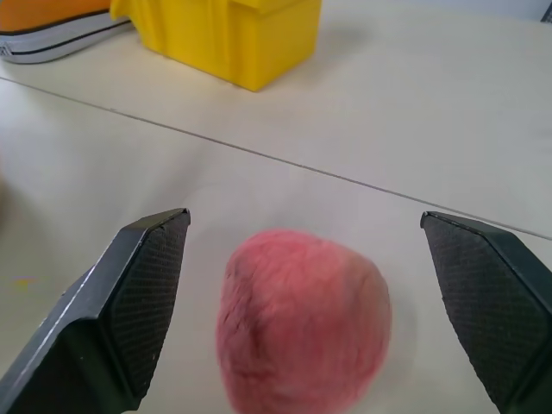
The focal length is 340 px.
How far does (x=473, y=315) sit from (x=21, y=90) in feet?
1.093

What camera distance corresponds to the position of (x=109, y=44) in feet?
1.087

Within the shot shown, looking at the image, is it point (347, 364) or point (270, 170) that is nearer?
point (347, 364)

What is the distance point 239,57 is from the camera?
268 mm

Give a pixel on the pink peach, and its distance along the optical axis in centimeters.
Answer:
(302, 324), 9.7 centimeters

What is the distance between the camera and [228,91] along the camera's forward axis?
0.921ft

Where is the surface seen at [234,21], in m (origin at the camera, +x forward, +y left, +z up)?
(0.248, 0.027, 0.135)

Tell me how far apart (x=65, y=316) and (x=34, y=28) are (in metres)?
0.320

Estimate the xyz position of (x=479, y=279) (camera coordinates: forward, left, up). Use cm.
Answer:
(7.3, -4.5, -1.6)

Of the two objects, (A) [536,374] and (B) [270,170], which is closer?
(A) [536,374]

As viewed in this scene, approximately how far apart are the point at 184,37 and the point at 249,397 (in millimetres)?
274

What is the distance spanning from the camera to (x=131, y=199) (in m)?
0.191

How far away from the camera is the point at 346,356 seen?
0.100 m

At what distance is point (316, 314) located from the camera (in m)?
0.099

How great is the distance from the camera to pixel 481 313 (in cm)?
7.2

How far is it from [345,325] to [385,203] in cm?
11.4

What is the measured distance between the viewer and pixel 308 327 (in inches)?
3.84

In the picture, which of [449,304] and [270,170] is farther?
[270,170]
